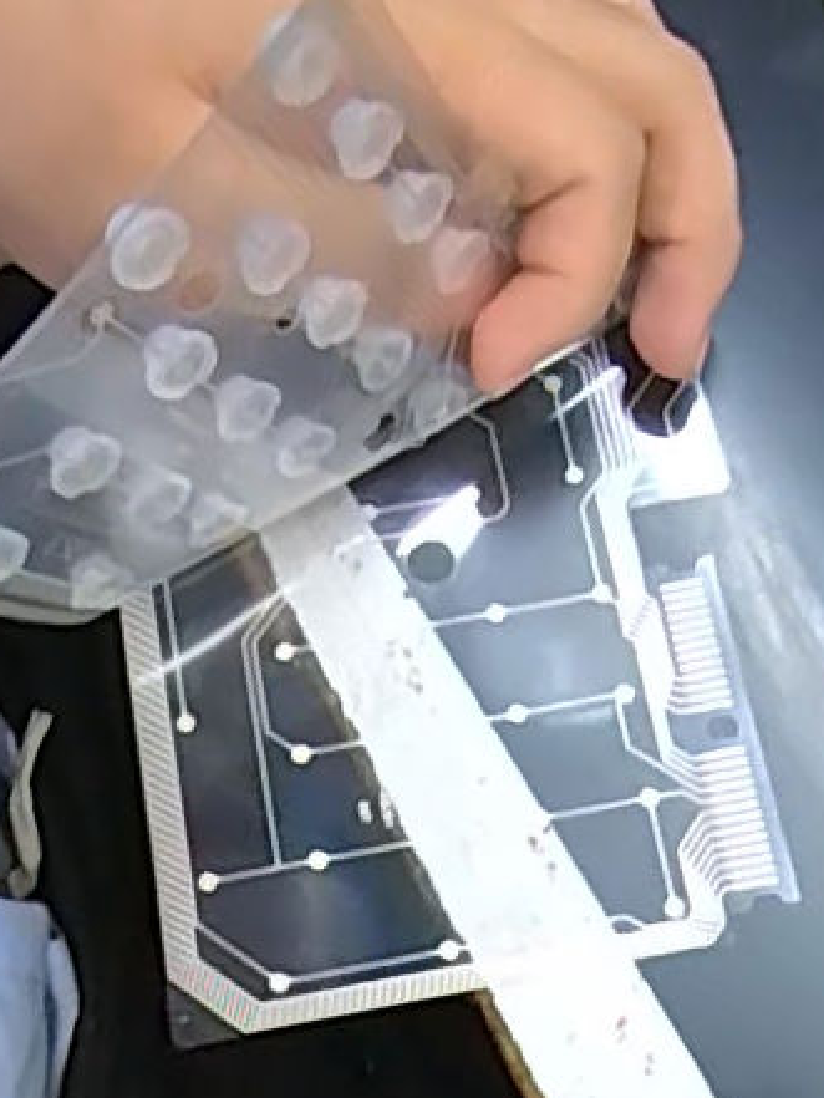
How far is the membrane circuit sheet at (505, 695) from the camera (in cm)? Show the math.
Opposite edges: (139, 748), (735, 638)
Real size ≈ 10.6 cm
Apparent size = sqrt((735 - 139)^2 + (748 - 638)^2) = 606 px
Focal length ≈ 1400 px
Depth = focal length * real size / apparent size = 1400 * 10.6 / 606 = 24.5 cm
